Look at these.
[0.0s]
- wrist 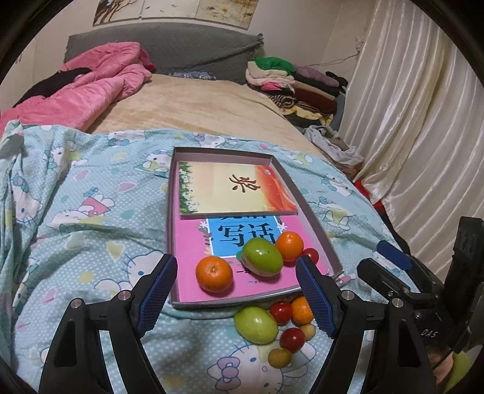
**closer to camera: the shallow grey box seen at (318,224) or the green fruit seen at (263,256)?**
green fruit

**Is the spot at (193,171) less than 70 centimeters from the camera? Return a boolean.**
True

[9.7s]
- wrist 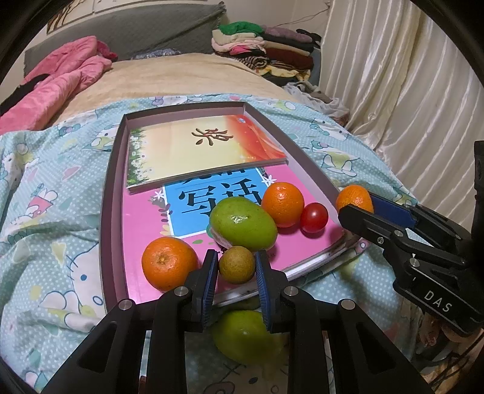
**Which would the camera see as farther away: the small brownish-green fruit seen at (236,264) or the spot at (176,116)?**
spot at (176,116)

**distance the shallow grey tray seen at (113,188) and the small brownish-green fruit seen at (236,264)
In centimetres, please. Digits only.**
14.6

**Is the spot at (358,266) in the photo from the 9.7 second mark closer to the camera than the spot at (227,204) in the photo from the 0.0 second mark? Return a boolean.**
True

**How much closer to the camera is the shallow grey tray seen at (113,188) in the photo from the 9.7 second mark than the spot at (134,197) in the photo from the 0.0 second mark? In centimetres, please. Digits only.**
10.1

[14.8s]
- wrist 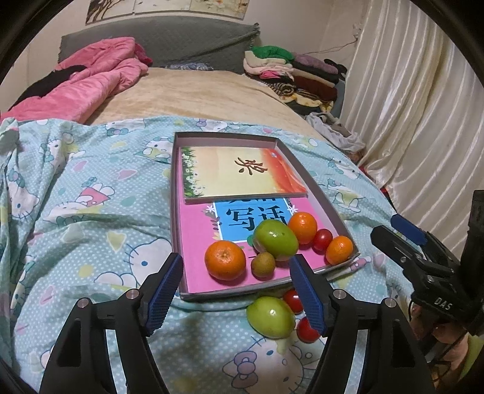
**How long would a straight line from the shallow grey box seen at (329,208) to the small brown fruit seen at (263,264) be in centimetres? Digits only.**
15.4

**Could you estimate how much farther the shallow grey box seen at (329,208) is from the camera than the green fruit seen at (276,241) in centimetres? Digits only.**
7.7

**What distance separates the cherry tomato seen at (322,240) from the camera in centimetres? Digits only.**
22.1

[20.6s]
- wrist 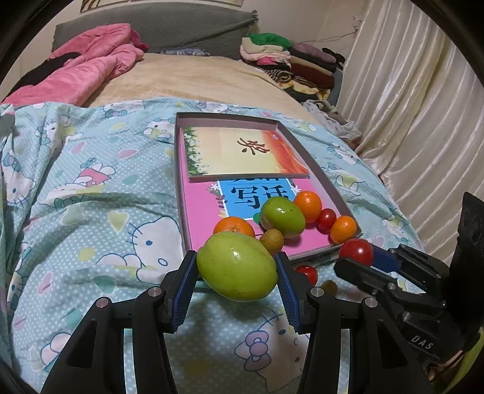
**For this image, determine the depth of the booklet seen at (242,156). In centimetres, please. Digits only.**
28.8

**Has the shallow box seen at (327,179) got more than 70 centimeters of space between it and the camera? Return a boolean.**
False

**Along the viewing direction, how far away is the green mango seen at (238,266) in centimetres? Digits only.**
9.5

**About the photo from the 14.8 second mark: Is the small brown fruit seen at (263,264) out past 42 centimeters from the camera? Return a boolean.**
False

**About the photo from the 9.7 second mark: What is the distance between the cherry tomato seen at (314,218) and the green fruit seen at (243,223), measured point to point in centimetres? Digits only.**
7.3

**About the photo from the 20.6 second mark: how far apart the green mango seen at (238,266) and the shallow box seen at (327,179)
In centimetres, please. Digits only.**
24.6

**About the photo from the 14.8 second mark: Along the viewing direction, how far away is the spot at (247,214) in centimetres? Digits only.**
25.6

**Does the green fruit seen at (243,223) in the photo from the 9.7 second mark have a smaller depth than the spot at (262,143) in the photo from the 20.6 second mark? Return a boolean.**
True

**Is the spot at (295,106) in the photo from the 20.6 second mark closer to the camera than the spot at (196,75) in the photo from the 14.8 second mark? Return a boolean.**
True

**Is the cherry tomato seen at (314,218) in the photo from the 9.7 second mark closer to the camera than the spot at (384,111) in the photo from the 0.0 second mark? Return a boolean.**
True

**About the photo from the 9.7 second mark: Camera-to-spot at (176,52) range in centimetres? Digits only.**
113.1

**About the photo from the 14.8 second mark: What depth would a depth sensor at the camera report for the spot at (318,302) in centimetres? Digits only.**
7.0

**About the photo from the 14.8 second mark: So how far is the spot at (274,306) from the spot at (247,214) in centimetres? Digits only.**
13.1

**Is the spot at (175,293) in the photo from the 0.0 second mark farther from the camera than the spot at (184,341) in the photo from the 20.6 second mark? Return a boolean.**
True

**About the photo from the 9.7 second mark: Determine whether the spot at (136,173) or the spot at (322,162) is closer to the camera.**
spot at (136,173)

